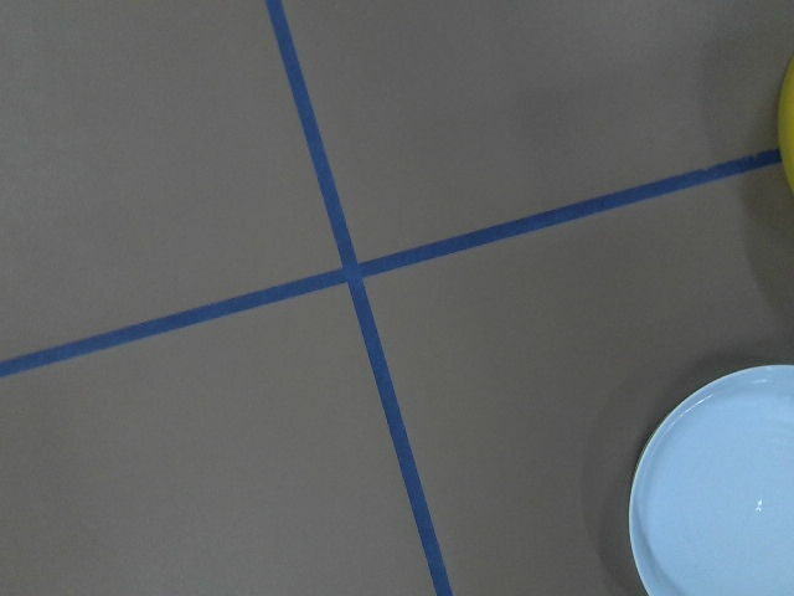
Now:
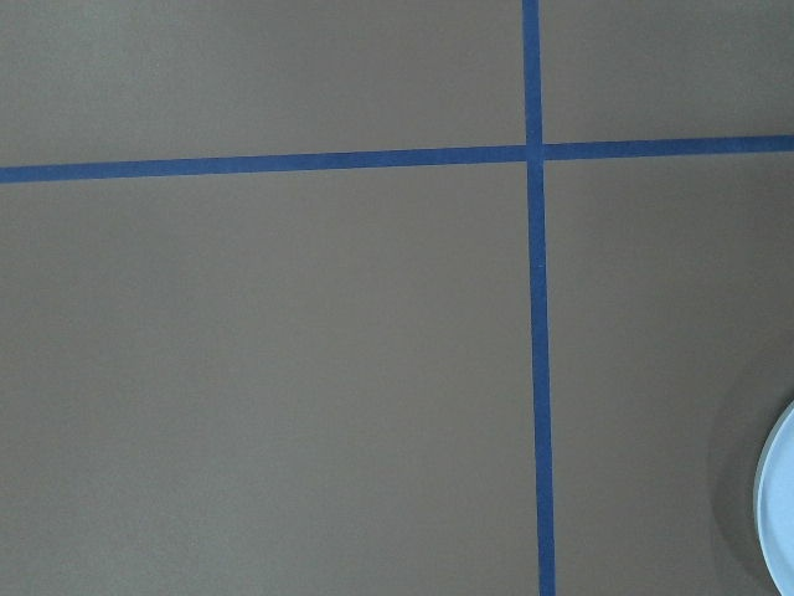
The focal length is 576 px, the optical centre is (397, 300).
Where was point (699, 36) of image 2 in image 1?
[625, 47]
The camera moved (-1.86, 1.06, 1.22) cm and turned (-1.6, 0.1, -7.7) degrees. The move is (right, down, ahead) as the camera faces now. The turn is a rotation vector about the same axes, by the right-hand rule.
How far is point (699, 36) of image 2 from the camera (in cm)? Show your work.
Same point in image 1: (625, 47)
Lens distortion: small
Without the rotation = (625, 47) rotated by (1.6, -0.1, 7.7) degrees = (660, 61)
Shift in x = 660 − 699 = -39 px
Pixels from centre = 660 − 397 = 263 px
Depth = (focal length × move right − pixels from centre × move ahead) / shift = (576 × (-1.86) − 263 × 1.22) / (-39) = (-1071.36 − 320.86) / (-39) = -1392.22 / (-39) = 35.7 cm
